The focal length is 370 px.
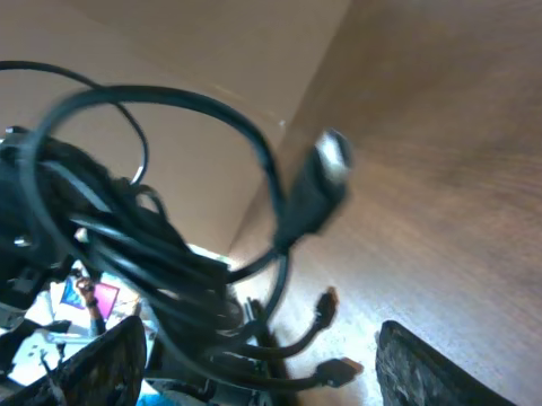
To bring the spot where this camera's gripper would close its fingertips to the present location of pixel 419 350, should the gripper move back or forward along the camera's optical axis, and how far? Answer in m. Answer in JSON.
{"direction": "back", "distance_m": 0.020}

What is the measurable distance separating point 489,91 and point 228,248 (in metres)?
0.788

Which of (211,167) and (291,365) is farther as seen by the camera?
(211,167)

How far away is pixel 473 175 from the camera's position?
13.23 inches

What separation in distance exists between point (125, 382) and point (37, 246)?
0.145 metres

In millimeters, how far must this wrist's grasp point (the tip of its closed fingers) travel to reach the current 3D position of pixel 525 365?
227

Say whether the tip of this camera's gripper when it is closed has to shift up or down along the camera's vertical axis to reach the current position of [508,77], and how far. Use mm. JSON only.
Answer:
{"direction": "up", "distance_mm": 153}

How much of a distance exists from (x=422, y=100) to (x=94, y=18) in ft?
2.462

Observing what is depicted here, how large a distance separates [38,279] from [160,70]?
0.764 m

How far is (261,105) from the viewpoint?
3.089 feet

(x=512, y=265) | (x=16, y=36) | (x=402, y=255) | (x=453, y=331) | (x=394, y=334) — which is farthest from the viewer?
(x=16, y=36)

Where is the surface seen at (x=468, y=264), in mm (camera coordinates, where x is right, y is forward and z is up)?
(162, 304, -51)

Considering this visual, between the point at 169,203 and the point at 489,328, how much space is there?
32.59 inches

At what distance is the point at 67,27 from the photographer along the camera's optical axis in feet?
2.663

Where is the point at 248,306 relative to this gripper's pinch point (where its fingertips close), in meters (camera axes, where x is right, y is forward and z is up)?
(-0.038, 0.569, -0.152)

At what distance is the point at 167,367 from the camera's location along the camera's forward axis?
423 millimetres

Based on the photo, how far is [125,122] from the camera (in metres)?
0.890

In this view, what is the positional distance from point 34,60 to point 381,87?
2.495 feet

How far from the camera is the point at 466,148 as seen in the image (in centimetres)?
35.7

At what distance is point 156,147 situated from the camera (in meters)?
0.919

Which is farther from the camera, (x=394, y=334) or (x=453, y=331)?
(x=453, y=331)

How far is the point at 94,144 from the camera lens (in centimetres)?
88.9

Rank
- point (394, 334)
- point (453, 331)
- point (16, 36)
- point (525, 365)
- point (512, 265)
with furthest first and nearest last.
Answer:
point (16, 36) → point (453, 331) → point (512, 265) → point (525, 365) → point (394, 334)

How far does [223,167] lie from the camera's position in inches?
38.14

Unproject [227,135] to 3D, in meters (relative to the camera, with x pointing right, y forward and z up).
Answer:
(-0.113, 0.948, 0.174)

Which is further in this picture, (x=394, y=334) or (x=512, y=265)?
(x=512, y=265)

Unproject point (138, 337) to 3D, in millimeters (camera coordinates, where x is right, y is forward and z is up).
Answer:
(-32, 87, -32)
